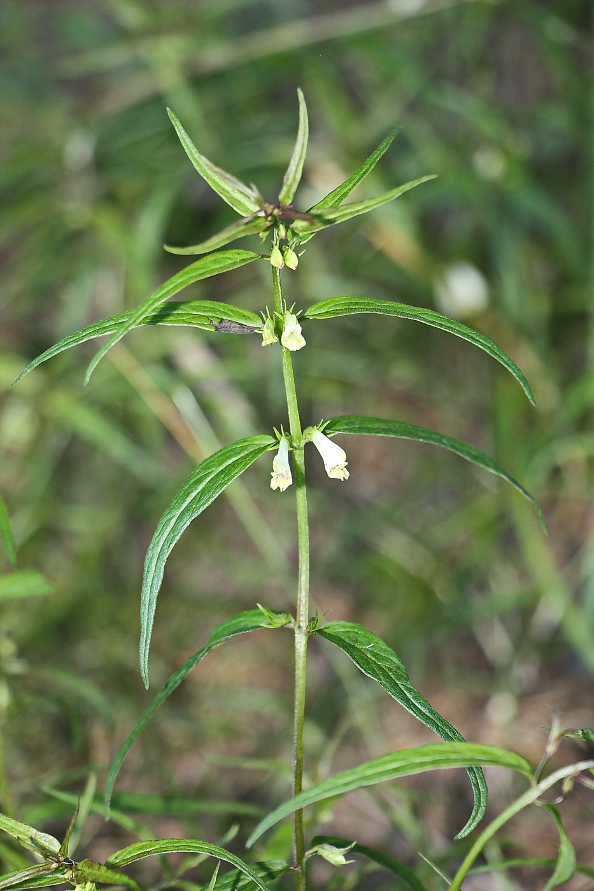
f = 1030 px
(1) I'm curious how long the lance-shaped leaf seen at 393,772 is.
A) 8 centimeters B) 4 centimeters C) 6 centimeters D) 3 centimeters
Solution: C)
